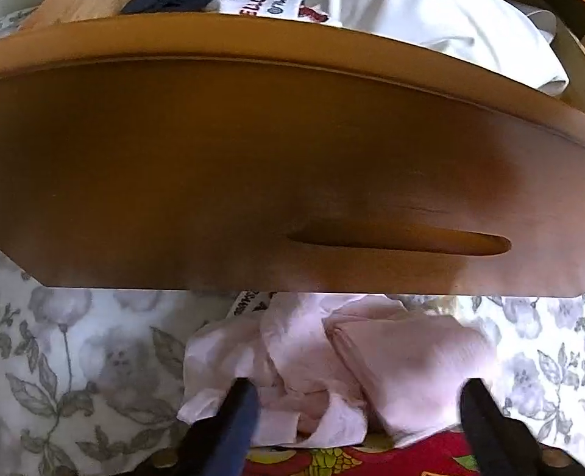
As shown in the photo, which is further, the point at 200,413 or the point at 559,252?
the point at 200,413

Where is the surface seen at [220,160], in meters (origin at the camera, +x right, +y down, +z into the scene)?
(-0.020, -0.021, 0.099)

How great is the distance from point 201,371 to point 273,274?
11.1 centimetres

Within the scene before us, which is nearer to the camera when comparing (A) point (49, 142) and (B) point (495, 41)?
(A) point (49, 142)

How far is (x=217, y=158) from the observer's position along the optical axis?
98 mm

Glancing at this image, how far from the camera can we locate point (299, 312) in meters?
0.23

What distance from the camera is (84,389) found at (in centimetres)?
26.0

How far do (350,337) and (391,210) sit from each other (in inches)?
5.46

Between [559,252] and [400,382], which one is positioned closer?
[559,252]

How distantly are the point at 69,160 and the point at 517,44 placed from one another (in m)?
0.24

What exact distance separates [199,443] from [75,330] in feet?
0.87

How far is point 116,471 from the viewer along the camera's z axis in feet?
0.77

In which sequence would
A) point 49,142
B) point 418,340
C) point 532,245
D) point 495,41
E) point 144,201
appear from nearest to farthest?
point 49,142 < point 144,201 < point 532,245 < point 495,41 < point 418,340

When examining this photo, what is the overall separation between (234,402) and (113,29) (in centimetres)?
9.7

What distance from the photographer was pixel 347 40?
0.243 ft

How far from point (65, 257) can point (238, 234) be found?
0.275ft

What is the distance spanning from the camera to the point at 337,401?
19.1 centimetres

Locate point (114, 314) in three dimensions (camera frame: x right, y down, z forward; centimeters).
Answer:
(-15.5, 6.0, 29.2)

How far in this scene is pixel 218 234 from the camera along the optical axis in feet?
0.45

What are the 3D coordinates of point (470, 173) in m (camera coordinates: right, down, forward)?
(0.053, -0.021, 0.103)

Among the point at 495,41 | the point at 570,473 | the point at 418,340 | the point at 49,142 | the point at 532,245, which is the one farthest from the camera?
the point at 418,340

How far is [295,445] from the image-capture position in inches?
7.22

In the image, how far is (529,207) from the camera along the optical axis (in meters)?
0.12
